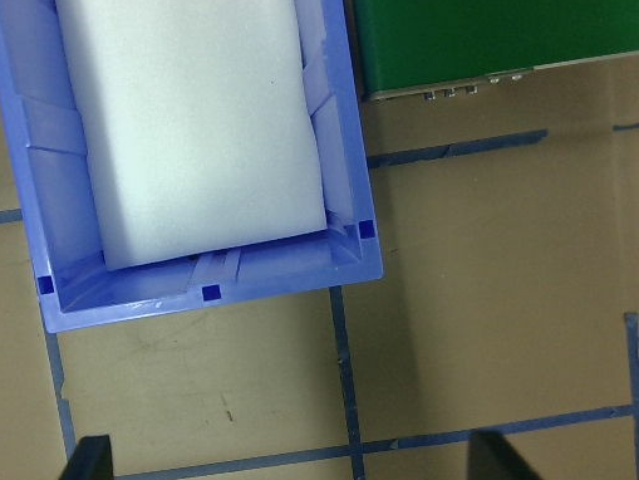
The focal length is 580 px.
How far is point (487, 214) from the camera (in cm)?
49.0
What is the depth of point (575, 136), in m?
0.480
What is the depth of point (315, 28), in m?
0.377
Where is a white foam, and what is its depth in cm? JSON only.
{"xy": [180, 29], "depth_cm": 44.2}
